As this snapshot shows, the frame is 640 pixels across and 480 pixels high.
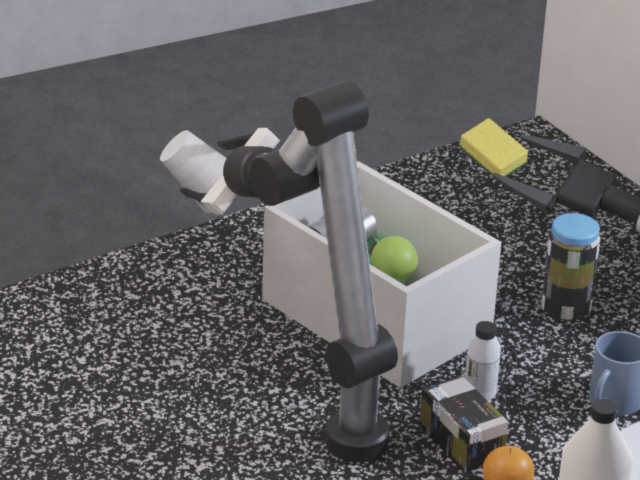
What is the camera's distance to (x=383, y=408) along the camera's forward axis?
3.12m

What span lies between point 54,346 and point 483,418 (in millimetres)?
668

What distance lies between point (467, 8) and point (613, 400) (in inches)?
100.91

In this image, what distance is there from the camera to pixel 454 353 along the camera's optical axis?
323.0cm

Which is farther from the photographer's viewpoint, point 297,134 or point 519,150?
point 519,150

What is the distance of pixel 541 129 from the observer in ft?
12.47

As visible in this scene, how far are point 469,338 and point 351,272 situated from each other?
1.340ft

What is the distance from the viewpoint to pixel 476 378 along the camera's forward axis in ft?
10.25

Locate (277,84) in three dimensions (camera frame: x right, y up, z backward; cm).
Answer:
(-10.2, 37.4, -517.8)

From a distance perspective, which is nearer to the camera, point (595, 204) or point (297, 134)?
point (297, 134)

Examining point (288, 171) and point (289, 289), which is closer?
point (288, 171)

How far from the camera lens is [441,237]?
10.722ft

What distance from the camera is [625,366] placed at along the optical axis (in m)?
3.08

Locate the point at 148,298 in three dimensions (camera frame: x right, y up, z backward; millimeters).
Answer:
(-265, -90, -3332)

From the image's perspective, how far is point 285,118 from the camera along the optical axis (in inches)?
198.65

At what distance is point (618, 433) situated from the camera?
2.65 meters

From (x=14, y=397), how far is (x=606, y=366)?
854 millimetres

